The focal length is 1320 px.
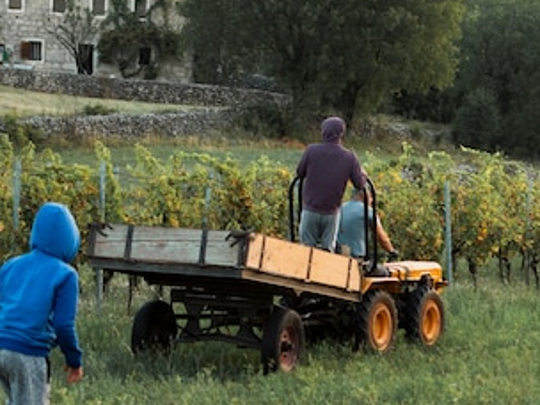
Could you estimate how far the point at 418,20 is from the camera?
2012 inches

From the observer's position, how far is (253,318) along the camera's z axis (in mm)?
10223

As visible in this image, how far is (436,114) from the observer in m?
63.9

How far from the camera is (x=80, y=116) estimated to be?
4311 cm

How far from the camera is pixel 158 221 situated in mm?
15779

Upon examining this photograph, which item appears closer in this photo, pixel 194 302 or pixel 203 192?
pixel 194 302

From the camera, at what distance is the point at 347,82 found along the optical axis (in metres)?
51.4

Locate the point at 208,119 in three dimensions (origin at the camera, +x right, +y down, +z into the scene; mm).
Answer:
(-2172, -2932, 47445)

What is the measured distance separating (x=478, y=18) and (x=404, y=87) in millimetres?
15772

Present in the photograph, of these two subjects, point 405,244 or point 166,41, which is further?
point 166,41

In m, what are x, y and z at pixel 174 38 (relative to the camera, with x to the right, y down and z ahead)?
(-4.16, -7.20, 58.77)

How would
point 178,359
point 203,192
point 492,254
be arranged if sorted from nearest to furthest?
point 178,359
point 203,192
point 492,254

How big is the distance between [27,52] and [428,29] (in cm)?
1849

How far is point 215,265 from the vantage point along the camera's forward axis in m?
9.54

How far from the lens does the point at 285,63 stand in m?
52.2

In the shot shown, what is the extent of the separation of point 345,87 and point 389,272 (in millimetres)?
40471

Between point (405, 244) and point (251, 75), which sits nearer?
point (405, 244)

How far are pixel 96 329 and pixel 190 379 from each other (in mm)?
2795

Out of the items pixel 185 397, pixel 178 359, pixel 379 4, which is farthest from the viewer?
pixel 379 4

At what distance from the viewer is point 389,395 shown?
9.03 meters

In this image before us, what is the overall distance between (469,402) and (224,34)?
144 ft

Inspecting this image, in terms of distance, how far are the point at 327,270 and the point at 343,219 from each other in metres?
1.27

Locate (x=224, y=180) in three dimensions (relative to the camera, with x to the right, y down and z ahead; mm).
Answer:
(-560, -274, 16493)
